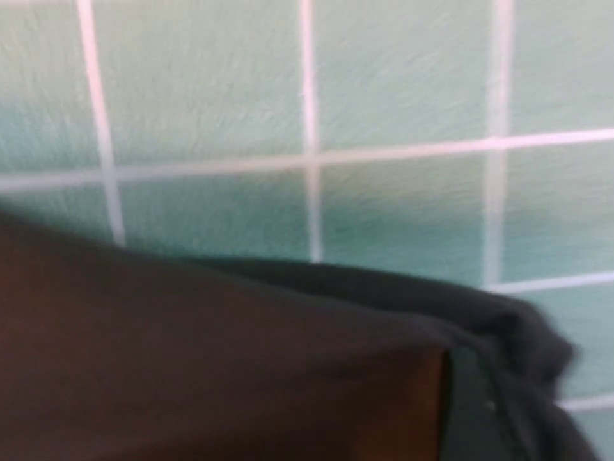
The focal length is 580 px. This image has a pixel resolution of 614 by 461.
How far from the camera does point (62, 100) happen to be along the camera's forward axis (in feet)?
0.442

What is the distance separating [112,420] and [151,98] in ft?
0.265

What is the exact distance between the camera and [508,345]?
15.7 cm

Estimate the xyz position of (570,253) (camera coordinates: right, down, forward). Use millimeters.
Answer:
(72, 6, 155)

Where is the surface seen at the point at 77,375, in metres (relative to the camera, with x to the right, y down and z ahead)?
(-0.056, 0.036, 0.147)

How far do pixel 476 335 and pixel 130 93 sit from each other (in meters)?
0.106

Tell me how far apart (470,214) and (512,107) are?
0.029 meters

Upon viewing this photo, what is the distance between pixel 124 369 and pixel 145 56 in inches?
2.96

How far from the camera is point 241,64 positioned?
0.445ft

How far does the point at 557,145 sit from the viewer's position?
5.77 inches

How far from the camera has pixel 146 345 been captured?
146 millimetres

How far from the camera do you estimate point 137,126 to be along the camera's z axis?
137mm

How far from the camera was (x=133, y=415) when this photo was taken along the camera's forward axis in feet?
0.496

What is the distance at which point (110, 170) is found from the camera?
139 millimetres

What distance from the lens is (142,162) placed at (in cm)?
13.9

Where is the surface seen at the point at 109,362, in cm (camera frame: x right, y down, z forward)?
(-4.9, 3.3, 14.7)

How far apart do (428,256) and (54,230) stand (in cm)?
9.2
